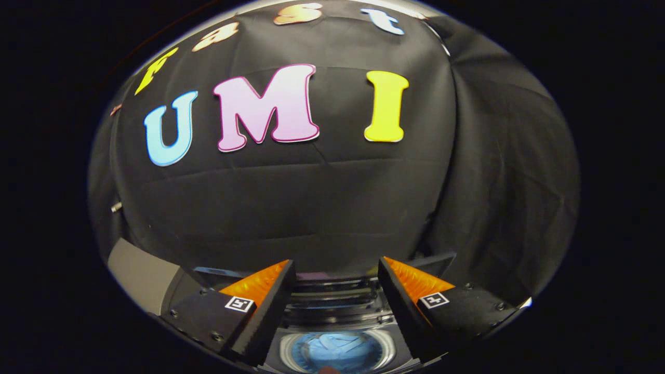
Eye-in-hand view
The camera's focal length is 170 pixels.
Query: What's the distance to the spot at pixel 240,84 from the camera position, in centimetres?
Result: 38.6 centimetres from the camera.
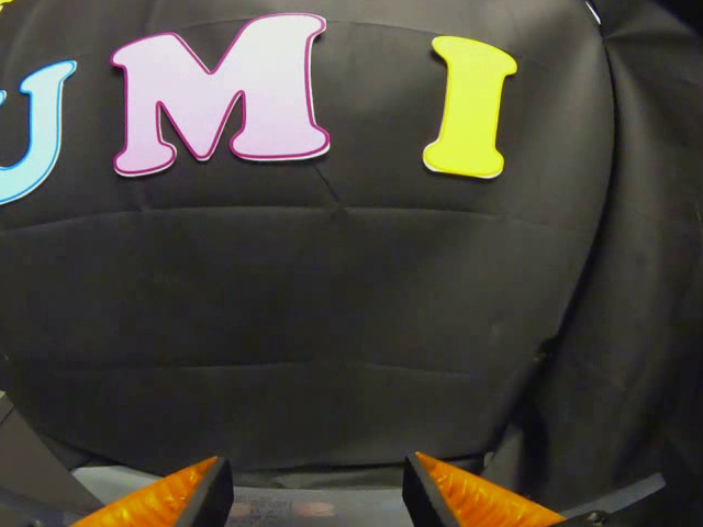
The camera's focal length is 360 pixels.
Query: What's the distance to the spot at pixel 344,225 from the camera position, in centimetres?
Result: 39.0 centimetres from the camera.
